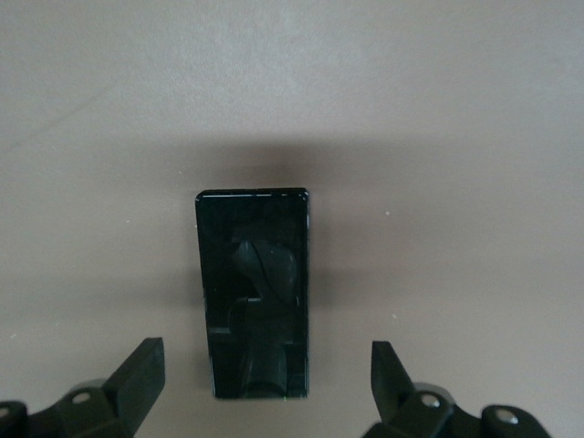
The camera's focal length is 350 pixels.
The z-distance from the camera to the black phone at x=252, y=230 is 8.7 in.
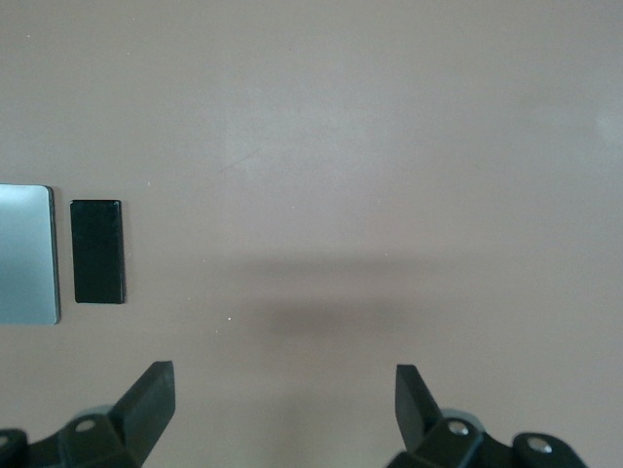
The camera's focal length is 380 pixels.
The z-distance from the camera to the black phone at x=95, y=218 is 21.8 in.
